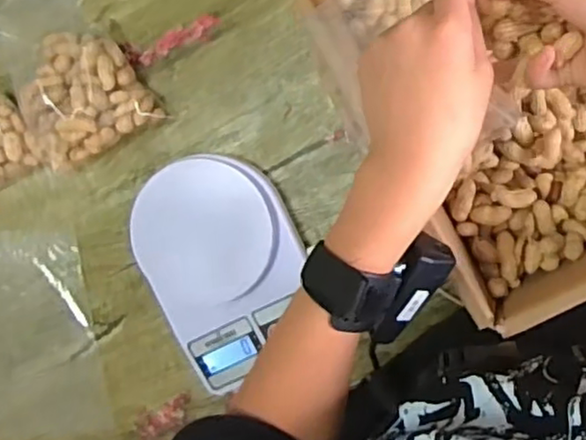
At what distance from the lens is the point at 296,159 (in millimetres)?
634

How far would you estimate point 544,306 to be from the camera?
443 millimetres

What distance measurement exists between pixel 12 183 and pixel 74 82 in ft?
0.456

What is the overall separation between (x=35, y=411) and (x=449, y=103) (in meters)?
0.598

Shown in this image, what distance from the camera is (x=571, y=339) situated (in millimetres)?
434

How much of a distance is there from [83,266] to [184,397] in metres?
0.171

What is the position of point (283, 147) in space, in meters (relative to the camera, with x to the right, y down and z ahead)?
(-0.006, -0.072, 0.637)

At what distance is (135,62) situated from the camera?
0.664m

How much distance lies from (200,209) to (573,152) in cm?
33.8

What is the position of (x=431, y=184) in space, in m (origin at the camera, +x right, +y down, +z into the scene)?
(0.074, -0.019, 0.331)

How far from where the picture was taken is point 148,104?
64.6 cm

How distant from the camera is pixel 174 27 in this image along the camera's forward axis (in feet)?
2.139

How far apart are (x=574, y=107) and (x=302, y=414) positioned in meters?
0.348

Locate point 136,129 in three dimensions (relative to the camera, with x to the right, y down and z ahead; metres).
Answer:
(-0.146, -0.089, 0.654)

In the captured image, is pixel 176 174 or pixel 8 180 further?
pixel 8 180

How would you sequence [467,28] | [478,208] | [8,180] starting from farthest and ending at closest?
1. [8,180]
2. [478,208]
3. [467,28]

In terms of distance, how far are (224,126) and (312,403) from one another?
1.140 feet

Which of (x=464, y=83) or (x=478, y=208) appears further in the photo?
(x=478, y=208)

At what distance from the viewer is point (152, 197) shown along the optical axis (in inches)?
24.78

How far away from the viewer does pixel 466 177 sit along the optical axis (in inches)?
20.22

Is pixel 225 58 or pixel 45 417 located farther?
pixel 45 417

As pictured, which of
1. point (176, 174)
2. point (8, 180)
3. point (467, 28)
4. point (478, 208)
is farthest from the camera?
point (8, 180)

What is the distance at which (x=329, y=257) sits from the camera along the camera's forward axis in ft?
1.162
